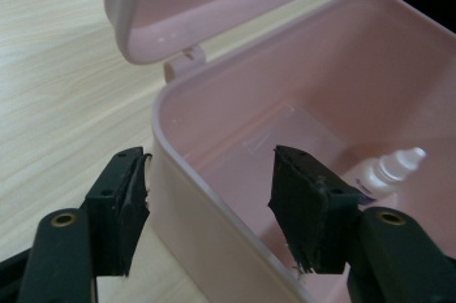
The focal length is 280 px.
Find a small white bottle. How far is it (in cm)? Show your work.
Location: (378, 174)
Endpoints: (380, 158), (396, 189)
Apparent size = √((396 - 380)² + (189 - 158)²) = 35 px
Physical size ≈ 2.5 cm
Distance from the camera = focal length × physical size / apparent size = 280 × 2.5 / 35 = 20.0 cm
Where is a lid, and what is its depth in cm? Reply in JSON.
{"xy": [163, 20], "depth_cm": 11.7}
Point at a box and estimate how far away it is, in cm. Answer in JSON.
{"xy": [342, 89], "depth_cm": 26.1}
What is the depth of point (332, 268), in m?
0.076
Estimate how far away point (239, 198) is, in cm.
23.7
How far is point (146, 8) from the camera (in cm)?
10.7
